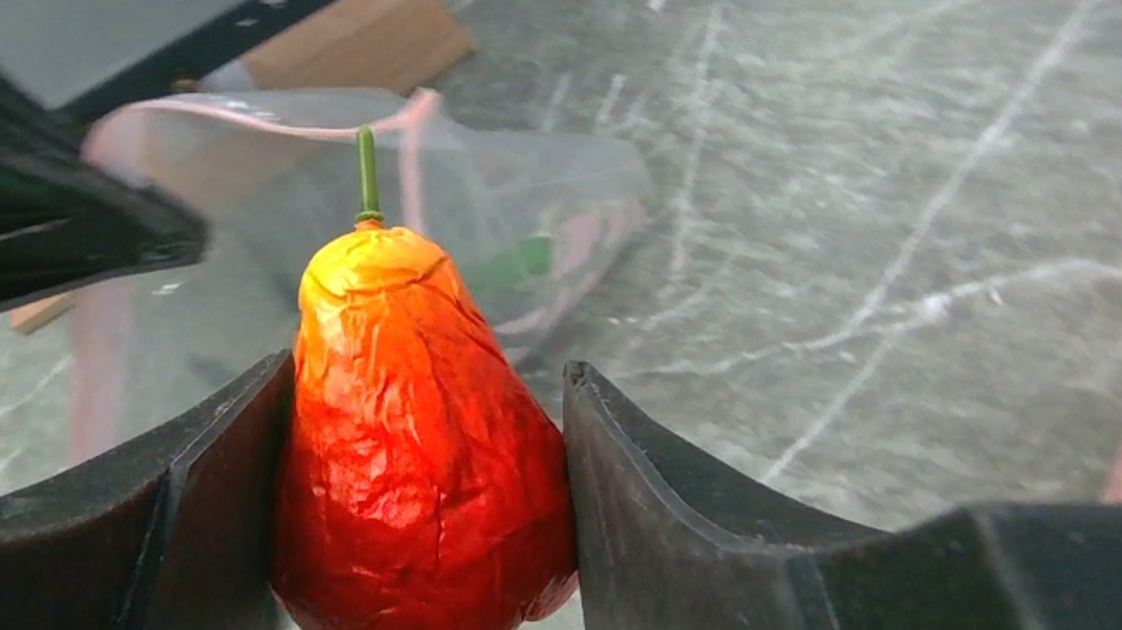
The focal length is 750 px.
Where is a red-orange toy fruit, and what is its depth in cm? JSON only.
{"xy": [420, 524], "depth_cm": 11.1}
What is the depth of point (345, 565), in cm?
11.2
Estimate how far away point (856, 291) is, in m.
0.43
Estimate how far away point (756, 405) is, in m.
0.42
